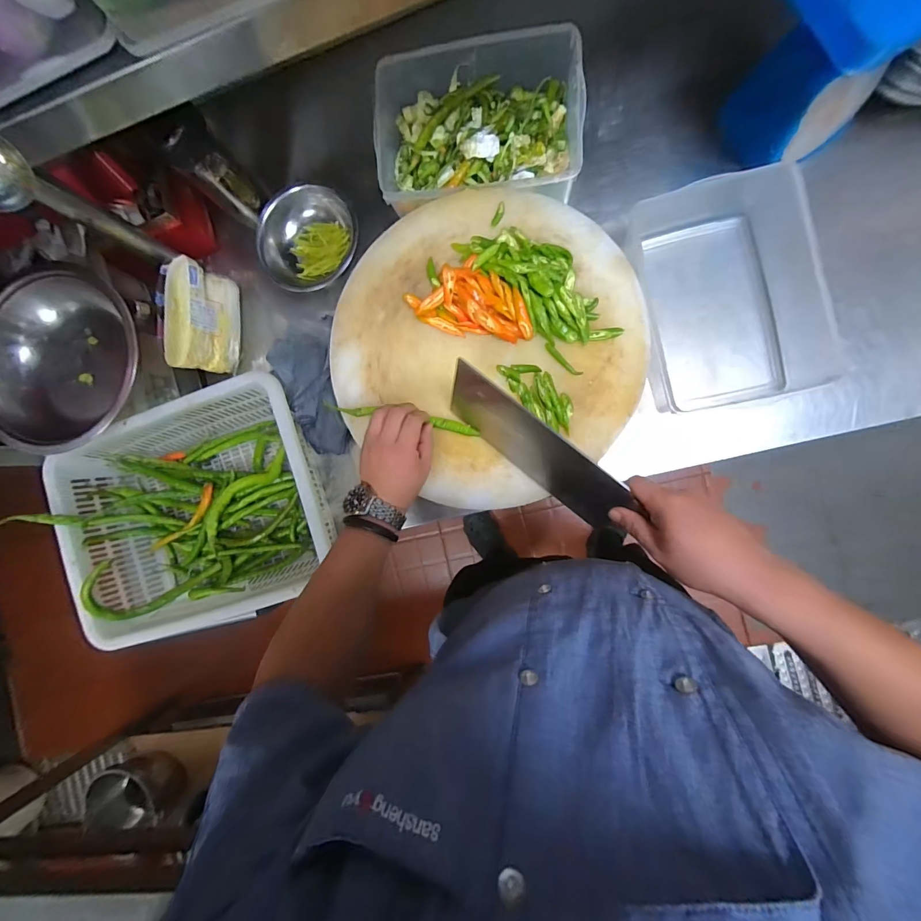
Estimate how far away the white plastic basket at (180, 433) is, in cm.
59.4
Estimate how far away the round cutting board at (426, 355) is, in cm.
50.0
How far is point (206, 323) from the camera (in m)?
0.577
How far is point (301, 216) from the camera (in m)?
0.573
